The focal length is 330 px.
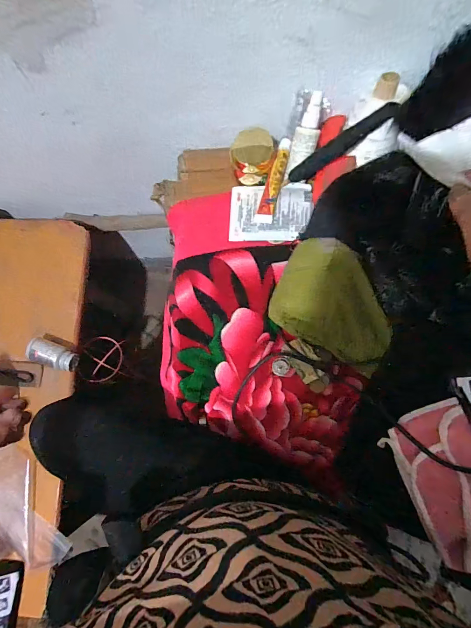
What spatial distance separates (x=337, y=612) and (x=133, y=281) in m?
0.991

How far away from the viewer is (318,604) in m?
0.186

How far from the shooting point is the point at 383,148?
53.5 centimetres

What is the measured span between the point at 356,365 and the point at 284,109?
1.298 ft

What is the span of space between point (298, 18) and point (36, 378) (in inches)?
27.89

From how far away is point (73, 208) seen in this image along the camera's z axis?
0.815 meters

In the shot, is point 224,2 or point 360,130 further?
point 360,130

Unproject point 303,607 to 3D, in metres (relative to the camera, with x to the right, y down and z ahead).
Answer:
(0.041, 0.181, 0.183)

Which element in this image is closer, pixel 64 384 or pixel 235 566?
pixel 235 566

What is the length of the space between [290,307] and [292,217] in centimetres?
15.0

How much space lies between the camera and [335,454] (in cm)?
46.9

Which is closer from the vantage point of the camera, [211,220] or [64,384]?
[211,220]

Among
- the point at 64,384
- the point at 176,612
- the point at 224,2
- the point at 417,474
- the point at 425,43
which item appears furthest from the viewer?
the point at 64,384

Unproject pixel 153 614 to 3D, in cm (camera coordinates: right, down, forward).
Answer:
(-5.6, 20.7, 19.2)

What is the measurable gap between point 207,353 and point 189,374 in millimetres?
49

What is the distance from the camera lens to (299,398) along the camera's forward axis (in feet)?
1.578

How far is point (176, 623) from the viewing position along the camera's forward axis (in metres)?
0.183

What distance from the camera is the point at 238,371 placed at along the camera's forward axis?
0.495 metres

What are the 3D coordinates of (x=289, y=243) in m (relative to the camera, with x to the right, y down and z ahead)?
(0.074, -0.095, 0.521)

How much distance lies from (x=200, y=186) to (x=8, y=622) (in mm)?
604

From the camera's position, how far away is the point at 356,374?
1.520 ft

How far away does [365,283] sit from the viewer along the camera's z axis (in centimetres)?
44.5

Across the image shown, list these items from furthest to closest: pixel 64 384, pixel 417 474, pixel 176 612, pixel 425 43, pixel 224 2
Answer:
pixel 64 384, pixel 425 43, pixel 224 2, pixel 417 474, pixel 176 612
